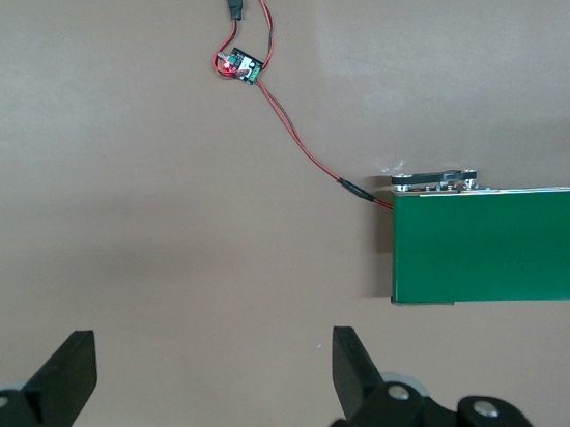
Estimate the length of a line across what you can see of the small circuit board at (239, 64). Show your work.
Physical size ≈ 5.0 cm
Edges: (226, 57), (257, 74)
Size in pixels = √((257 - 226)² + (74 - 57)²) = 35 px
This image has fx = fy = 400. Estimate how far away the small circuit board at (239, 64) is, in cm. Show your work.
Depth = focal length · physical size / size in pixels = 400 · 5.0 / 35 = 57.1 cm
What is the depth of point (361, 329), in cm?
62.9
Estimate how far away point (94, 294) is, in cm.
64.6
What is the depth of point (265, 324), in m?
0.637
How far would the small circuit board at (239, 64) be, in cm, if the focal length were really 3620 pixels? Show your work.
Depth = focal length · physical size / size in pixels = 3620 · 5.0 / 35 = 517.1 cm
